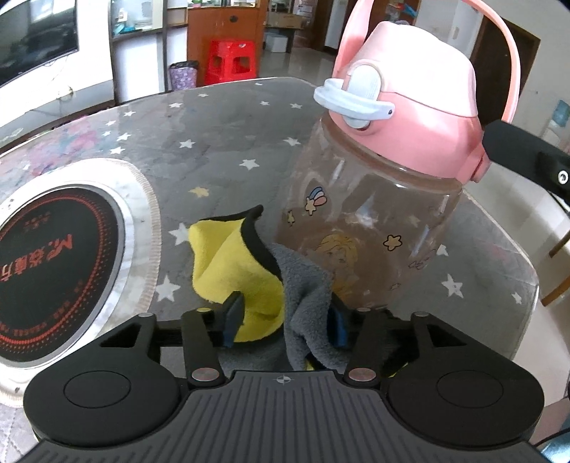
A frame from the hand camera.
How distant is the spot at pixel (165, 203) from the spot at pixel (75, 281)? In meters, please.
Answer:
0.123
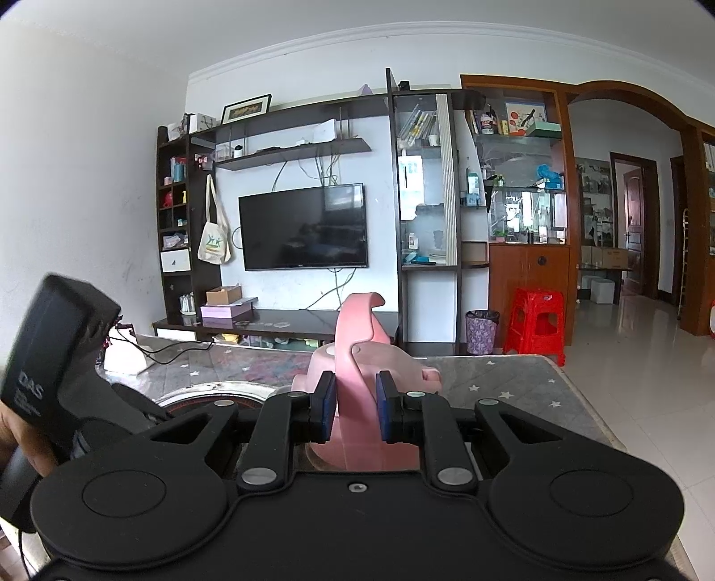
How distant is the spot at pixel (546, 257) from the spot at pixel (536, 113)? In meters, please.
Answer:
1.318
